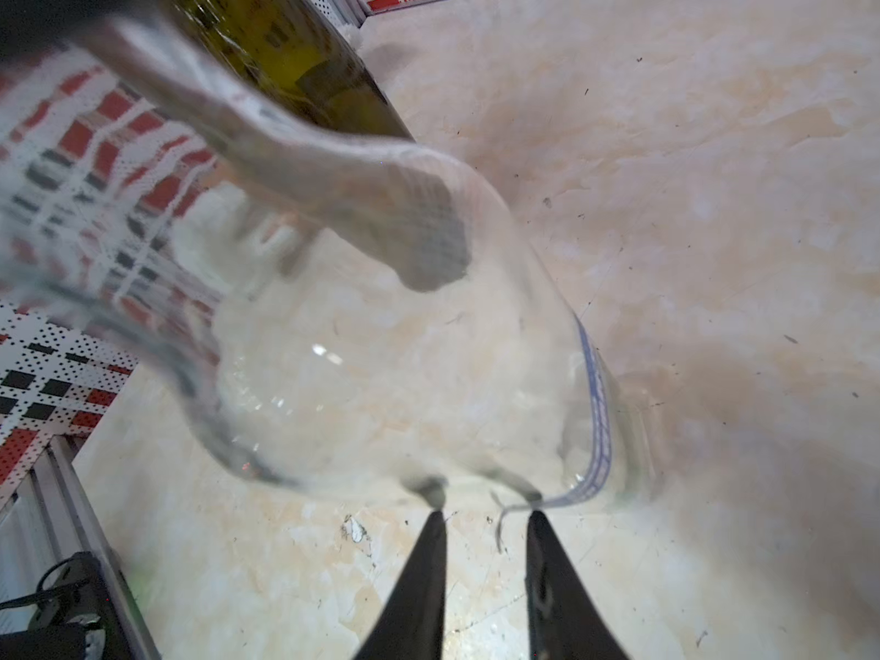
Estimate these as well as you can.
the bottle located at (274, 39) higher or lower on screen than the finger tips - Higher
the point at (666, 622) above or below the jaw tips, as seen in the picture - Below
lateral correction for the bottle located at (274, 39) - Left
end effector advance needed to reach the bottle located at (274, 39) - 0.146 m
